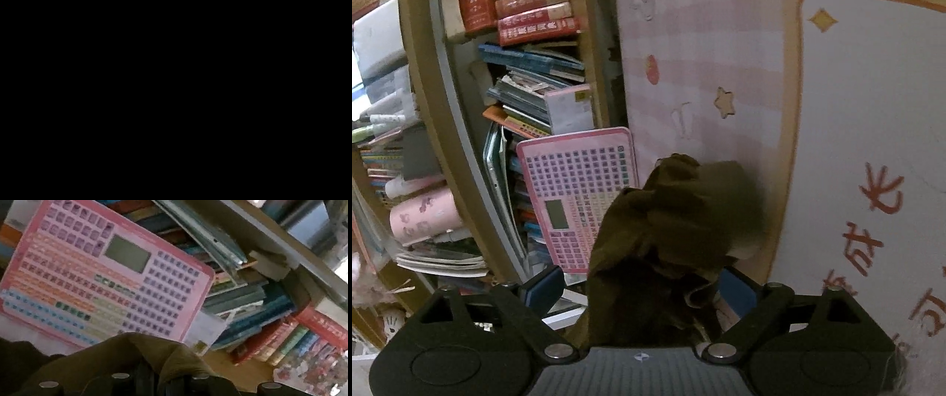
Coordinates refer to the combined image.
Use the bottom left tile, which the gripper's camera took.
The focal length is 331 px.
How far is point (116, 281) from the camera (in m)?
0.509
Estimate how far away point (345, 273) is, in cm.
49.4
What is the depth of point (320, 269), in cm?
50.7
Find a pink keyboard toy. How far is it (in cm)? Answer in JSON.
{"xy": [101, 264], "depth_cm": 49.7}
